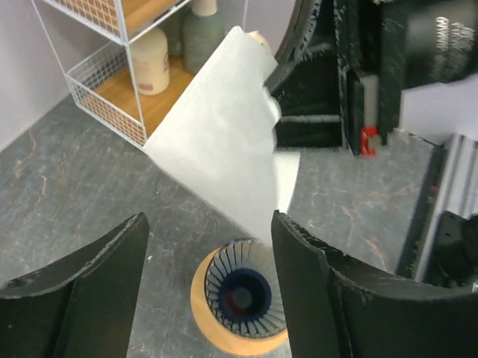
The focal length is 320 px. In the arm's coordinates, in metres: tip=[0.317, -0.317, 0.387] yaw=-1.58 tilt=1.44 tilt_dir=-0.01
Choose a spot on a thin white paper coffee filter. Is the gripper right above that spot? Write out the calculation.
Thin white paper coffee filter: pixel (210, 145)
Going straight down, the gripper lands at: (204, 310)
Offset right in the picture ≈ 0.001 m
Offset up in the picture ≈ 0.063 m
Picture right, in the arm's axes = (cos(yaw), sin(yaw)) = (cos(-1.58), sin(-1.58)) = (-0.009, -1.000)
Picture up, in the arm's axes = (-sin(yaw), cos(yaw)) = (1.000, -0.009)
Move = offset right × picture right + offset up × picture up = 0.001 × (-0.009, -1.000) + 0.063 × (1.000, -0.009) = (0.063, -0.002) m
Target = tip + move = (0.317, -0.317) + (0.063, -0.002) = (0.380, -0.319) m
Distance to move = √(0.063² + (-0.002)²) = 0.063 m
Lined up (within 0.02 m)? 0.063 ≥ 0.02, so no
